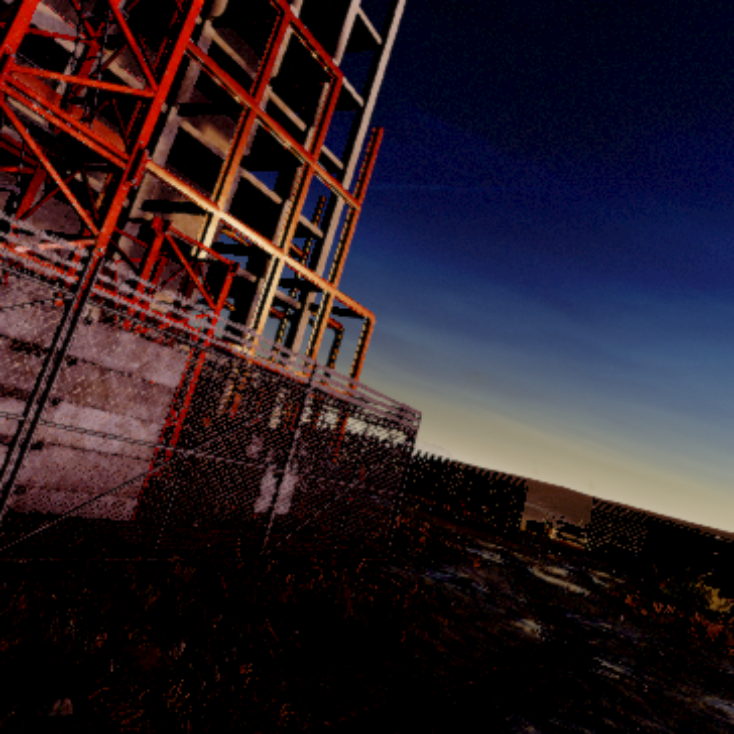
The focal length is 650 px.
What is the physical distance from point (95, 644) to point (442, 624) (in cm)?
528

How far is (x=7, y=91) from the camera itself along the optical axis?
7.45m

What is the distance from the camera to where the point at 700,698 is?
948 centimetres

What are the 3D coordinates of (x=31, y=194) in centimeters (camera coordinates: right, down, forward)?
(-573, -294, 1032)

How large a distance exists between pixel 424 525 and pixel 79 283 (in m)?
15.8

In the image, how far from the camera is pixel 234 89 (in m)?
20.1

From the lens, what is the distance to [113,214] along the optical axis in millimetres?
9191

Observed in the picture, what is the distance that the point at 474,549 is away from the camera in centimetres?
1983

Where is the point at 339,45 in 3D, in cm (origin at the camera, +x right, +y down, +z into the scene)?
(-140, -1647, 3083)

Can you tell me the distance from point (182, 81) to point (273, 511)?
64.9 feet

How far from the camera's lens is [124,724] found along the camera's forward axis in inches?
149

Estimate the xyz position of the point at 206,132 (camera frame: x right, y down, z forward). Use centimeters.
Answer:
(-790, -1154, 2981)

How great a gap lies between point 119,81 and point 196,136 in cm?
389

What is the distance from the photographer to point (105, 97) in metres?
9.98

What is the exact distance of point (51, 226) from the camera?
24036 mm

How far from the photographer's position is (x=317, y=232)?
108 ft
